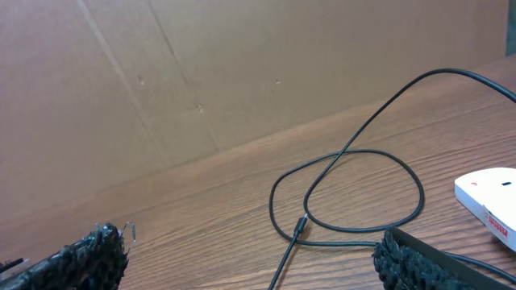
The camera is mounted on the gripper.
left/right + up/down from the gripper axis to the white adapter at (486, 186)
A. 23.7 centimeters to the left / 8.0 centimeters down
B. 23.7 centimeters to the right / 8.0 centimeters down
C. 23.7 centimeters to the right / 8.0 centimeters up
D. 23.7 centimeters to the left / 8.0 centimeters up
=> B. 23.7 centimeters to the right / 8.0 centimeters down
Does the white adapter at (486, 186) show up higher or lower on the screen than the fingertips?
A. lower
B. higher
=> B. higher
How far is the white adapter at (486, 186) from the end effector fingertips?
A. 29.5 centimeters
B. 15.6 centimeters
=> A. 29.5 centimeters
